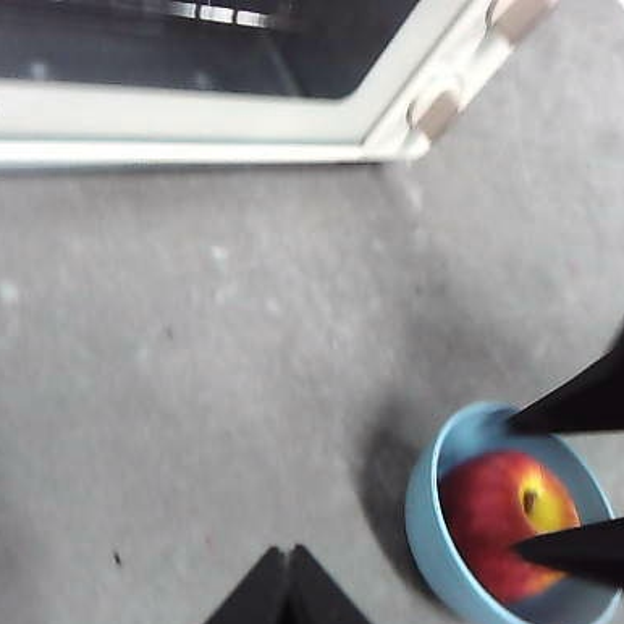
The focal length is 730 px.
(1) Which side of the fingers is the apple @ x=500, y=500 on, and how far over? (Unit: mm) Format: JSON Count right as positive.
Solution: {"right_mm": 102}
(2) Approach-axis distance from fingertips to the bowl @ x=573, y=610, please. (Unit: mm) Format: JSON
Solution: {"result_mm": 197}
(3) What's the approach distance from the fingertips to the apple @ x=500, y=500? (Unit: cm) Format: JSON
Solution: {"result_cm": 21.3}
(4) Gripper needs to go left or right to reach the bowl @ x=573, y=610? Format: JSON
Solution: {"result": "right"}
